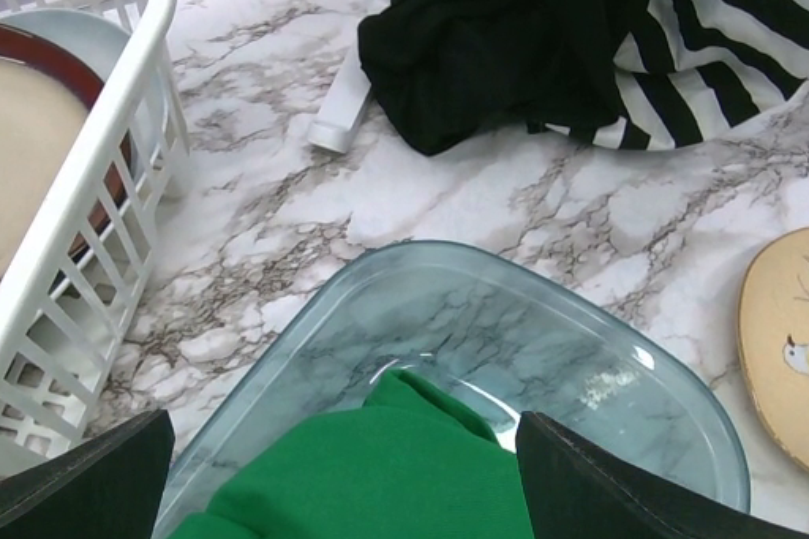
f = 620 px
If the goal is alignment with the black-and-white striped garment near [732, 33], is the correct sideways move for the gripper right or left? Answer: right
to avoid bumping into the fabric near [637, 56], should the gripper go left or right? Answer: left
